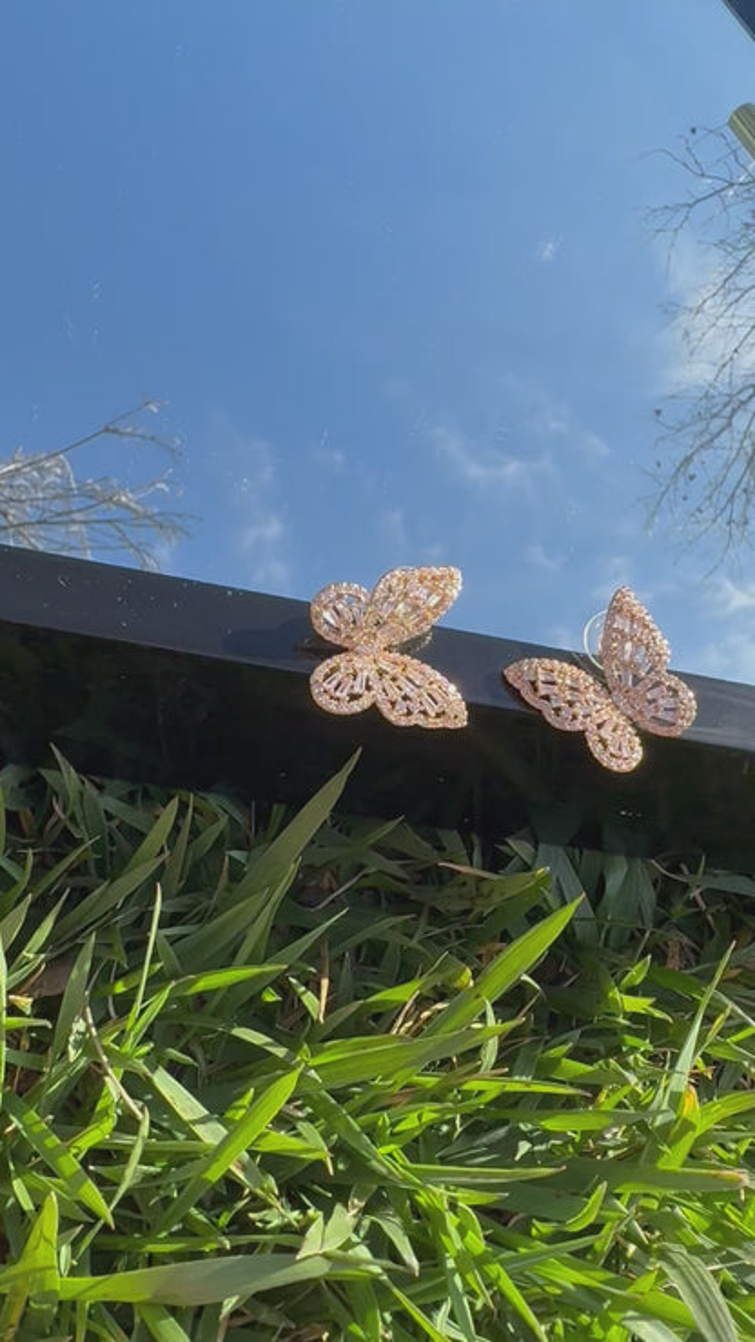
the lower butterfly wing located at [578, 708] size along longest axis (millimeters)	22
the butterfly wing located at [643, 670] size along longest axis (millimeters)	21
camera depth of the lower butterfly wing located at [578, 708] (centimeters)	23.8
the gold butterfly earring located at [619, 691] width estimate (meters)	0.023
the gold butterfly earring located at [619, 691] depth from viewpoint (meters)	0.243
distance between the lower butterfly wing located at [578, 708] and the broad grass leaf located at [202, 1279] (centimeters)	9.0
